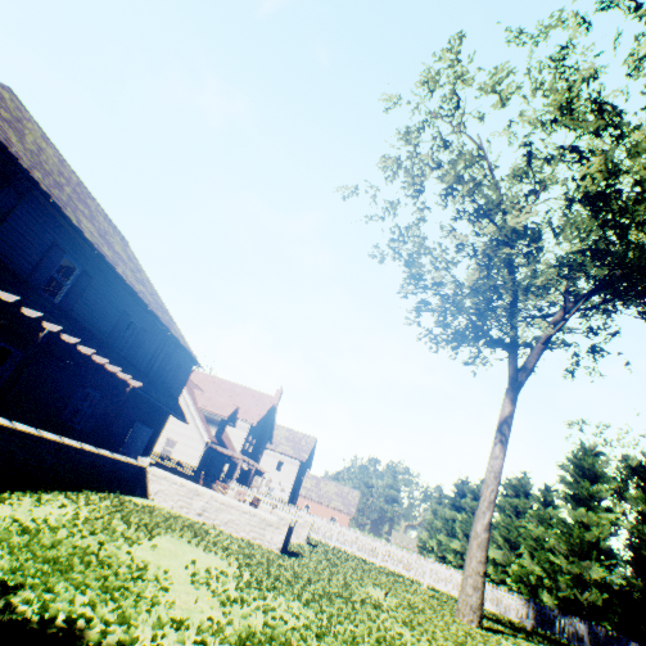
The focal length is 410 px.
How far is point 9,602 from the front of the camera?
4.49 metres

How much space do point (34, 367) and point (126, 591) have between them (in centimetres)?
1152

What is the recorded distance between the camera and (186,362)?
82.0 feet

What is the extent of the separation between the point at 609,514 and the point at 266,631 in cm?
3503

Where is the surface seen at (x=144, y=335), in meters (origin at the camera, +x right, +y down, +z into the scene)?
(-8.78, 0.60, 19.87)

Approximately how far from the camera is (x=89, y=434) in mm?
18081

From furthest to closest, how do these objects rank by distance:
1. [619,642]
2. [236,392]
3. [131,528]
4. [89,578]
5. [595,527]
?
[236,392], [595,527], [619,642], [131,528], [89,578]

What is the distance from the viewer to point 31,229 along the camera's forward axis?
12.5m

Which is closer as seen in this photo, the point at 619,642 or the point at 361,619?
the point at 361,619

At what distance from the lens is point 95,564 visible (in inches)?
242

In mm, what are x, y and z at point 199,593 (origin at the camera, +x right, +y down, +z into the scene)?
(-1950, 4246, 6594)

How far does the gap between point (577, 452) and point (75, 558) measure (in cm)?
3637

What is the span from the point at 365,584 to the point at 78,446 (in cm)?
965

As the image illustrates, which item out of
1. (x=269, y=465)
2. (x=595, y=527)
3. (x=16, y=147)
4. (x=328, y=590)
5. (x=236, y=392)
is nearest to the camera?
(x=328, y=590)

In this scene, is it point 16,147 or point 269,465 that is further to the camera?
point 269,465

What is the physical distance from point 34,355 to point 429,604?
596 inches

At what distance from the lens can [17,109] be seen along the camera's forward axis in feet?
47.2

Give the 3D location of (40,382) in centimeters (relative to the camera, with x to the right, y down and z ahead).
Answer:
(-1025, 212, 1460)

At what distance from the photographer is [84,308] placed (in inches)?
614

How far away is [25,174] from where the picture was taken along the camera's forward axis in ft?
37.2

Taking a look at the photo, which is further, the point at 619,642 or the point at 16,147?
the point at 619,642

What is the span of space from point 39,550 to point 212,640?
2777 millimetres

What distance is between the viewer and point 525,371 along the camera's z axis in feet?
56.7
